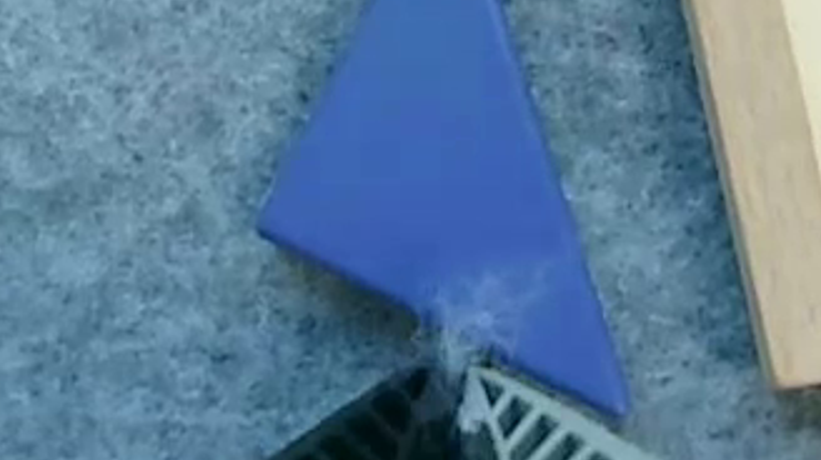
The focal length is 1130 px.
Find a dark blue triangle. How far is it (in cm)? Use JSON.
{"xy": [431, 186], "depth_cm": 12.2}
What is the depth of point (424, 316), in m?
0.121
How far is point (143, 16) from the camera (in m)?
0.134
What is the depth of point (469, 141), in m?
0.122
